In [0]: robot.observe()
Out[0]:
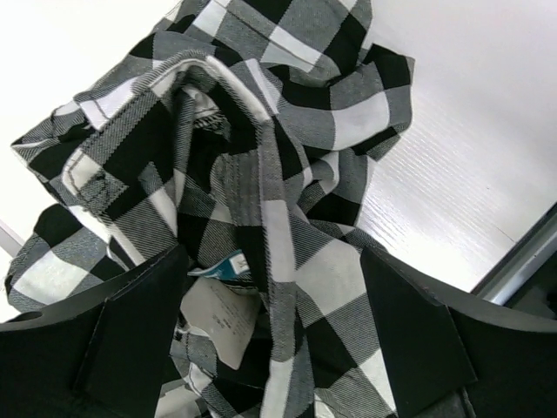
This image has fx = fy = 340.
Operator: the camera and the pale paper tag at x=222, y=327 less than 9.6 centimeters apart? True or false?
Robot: False
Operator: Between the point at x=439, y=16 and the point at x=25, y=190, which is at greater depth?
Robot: The point at x=25, y=190
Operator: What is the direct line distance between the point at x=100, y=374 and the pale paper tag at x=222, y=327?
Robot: About 11.1 centimeters
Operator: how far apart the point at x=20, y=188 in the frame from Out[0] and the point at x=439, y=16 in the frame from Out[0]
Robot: About 41.3 centimeters
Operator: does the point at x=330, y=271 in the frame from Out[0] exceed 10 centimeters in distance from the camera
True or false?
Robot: True
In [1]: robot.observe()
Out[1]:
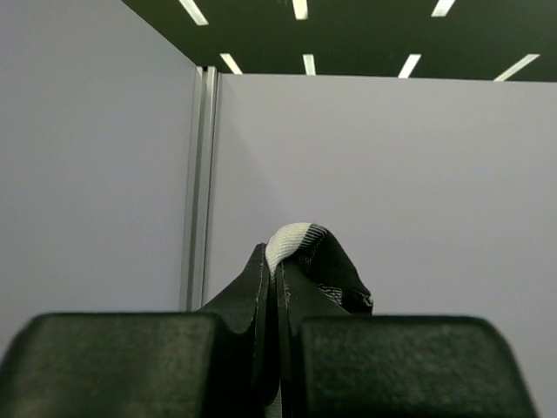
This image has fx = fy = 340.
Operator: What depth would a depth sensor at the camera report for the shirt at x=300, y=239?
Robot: About 12.2 centimeters
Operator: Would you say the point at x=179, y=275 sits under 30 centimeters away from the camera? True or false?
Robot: False
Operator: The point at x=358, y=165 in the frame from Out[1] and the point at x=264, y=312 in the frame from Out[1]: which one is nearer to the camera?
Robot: The point at x=264, y=312 in the frame from Out[1]
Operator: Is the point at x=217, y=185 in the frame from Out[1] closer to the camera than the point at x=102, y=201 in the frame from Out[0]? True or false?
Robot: False
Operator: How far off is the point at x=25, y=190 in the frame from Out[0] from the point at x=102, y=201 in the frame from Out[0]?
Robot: About 25.5 centimeters
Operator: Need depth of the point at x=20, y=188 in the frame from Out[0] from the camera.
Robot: About 33.1 centimeters
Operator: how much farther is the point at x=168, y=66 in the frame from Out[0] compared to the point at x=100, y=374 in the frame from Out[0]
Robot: About 6.9 centimeters
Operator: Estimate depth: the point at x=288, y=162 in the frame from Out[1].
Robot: About 49.5 centimeters
